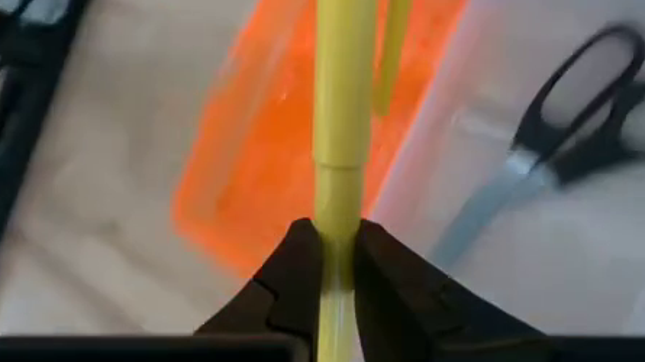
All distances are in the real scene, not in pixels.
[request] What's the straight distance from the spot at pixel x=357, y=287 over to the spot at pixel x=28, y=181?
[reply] 18.6 inches
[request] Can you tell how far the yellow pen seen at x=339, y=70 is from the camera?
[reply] 2.9 inches
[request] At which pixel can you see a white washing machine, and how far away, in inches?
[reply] no white washing machine in view
